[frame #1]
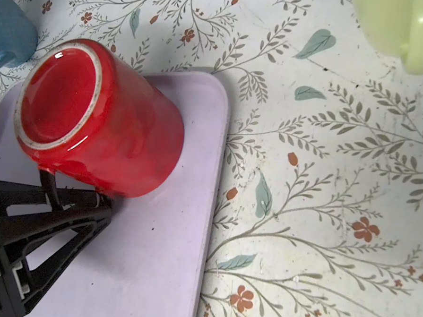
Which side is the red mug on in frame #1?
left
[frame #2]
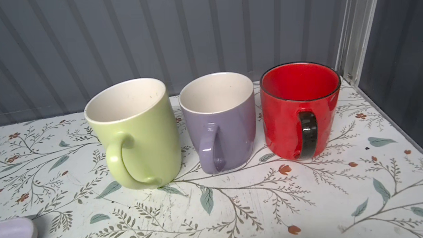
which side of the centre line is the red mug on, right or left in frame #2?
right
